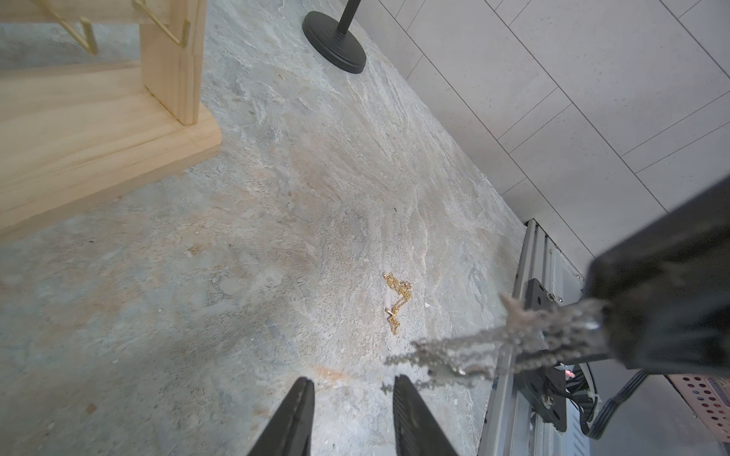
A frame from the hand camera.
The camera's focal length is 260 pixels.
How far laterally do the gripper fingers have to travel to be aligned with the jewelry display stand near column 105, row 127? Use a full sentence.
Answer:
The TCP must translate sideways to align with the jewelry display stand near column 105, row 127, by 15.8 centimetres to the left.
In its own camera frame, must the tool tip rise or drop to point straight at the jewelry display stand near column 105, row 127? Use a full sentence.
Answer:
In the camera picture, the jaws need to travel toward the jewelry display stand near column 105, row 127 by going up.
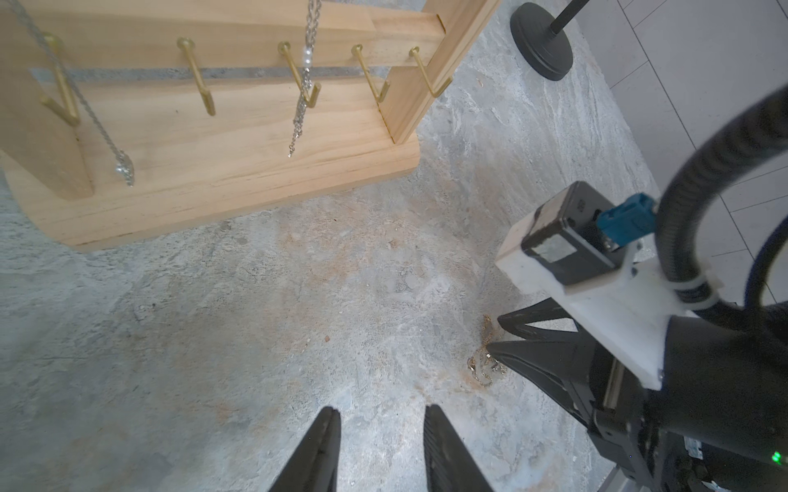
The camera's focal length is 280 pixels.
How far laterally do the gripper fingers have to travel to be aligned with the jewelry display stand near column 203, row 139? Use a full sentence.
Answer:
The TCP must translate sideways to align with the jewelry display stand near column 203, row 139, by 11.2 centimetres to the left.
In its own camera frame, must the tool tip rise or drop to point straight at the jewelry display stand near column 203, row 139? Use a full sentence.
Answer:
In the camera picture, the jaws need to travel toward the jewelry display stand near column 203, row 139 by going up.
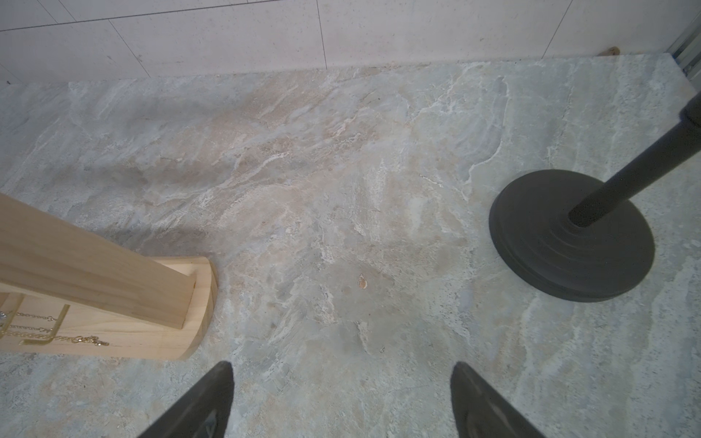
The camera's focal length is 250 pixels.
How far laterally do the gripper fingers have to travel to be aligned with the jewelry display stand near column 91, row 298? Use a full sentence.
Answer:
The TCP must translate sideways to align with the jewelry display stand near column 91, row 298, by 15.0 centimetres to the left.
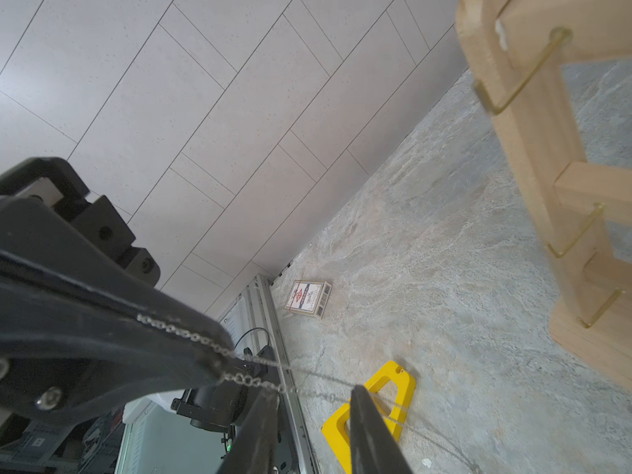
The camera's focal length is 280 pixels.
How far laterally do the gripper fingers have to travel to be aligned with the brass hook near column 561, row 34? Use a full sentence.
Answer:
The TCP must translate sideways to align with the brass hook near column 561, row 34, by 7.8 centimetres to the right.
